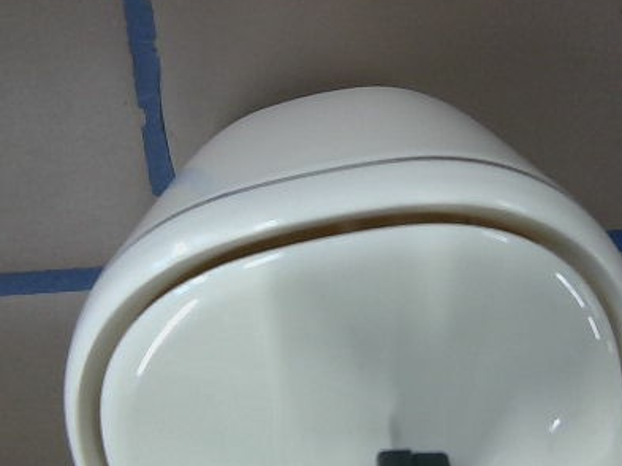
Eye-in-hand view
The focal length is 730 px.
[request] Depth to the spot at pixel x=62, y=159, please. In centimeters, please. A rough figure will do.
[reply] Maybe 28 cm.
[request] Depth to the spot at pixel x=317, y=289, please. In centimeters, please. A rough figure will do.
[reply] Maybe 15 cm.
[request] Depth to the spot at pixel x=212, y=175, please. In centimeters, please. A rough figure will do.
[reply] Maybe 18 cm.
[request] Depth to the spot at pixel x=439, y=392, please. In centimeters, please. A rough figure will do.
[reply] Maybe 15 cm.
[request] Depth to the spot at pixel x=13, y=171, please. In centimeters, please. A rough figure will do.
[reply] Maybe 28 cm.
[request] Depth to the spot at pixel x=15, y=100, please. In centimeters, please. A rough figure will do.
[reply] Maybe 27 cm.
